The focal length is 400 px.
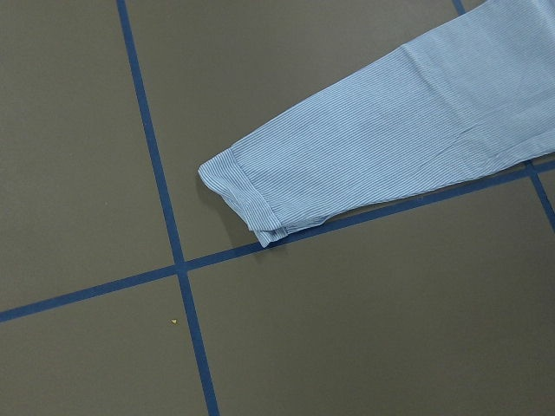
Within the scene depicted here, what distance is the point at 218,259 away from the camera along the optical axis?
417 millimetres

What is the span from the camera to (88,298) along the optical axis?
403 mm

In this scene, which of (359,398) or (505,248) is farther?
(505,248)

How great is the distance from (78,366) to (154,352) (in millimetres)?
73

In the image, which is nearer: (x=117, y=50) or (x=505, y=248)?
(x=505, y=248)

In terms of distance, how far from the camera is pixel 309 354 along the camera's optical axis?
39.8 cm

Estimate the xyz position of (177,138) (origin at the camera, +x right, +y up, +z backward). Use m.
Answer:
(-0.111, 0.080, -0.445)

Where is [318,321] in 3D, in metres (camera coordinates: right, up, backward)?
(0.041, -0.112, -0.406)

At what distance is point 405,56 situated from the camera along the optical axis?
478 millimetres

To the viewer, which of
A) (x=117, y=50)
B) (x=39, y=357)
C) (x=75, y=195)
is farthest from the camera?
(x=117, y=50)

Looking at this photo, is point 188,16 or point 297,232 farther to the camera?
point 188,16

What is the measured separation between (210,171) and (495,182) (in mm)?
314

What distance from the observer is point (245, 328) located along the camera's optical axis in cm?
40.2

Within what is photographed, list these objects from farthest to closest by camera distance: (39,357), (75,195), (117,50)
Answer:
(117,50), (75,195), (39,357)

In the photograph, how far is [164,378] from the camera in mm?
389

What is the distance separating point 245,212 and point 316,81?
0.593 ft

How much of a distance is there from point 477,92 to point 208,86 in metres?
0.312

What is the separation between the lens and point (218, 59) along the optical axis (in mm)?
469

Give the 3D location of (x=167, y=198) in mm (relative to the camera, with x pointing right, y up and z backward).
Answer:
(-117, 12, -429)

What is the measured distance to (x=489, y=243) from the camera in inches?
16.94

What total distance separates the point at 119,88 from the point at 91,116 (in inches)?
1.74

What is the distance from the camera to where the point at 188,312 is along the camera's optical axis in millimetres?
404

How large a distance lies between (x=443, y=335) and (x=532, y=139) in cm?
24.7
